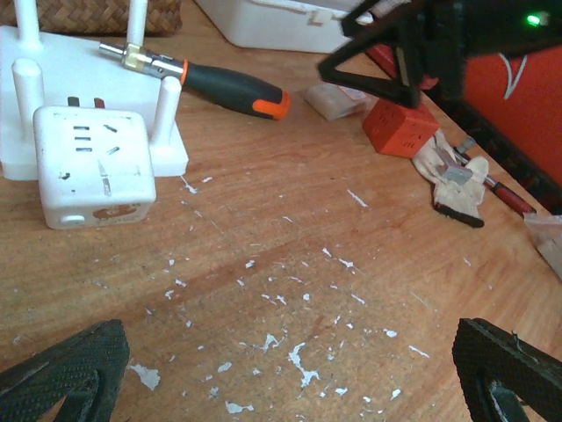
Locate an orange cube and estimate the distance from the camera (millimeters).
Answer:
[399,127], 406 millimeters

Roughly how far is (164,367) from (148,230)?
0.308 feet

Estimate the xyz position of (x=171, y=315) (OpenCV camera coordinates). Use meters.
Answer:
(-0.071, 0.062, 0.211)

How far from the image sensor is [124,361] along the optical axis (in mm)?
96

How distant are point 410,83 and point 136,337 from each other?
234 millimetres

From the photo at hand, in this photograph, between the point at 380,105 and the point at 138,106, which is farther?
the point at 380,105

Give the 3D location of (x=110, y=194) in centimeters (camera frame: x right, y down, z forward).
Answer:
(-9.5, -1.1, 18.3)

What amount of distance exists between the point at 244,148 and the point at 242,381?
21.3 centimetres

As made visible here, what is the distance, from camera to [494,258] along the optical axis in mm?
400

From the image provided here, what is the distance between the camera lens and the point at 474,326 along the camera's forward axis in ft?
0.275

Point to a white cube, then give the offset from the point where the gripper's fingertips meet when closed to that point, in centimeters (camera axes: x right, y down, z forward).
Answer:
[92,176], offset (-10.4, -5.4, 8.5)

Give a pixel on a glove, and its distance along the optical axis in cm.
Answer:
(463, 198), 43.9 cm

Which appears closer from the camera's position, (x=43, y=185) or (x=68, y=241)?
(x=43, y=185)

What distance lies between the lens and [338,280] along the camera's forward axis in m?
0.282

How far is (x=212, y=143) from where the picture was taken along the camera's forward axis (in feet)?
1.058

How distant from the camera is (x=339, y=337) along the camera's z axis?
249 millimetres

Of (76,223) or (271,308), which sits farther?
(271,308)

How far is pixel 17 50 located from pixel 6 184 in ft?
0.422

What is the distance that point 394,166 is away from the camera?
1.426 ft

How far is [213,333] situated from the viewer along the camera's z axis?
21.4 centimetres
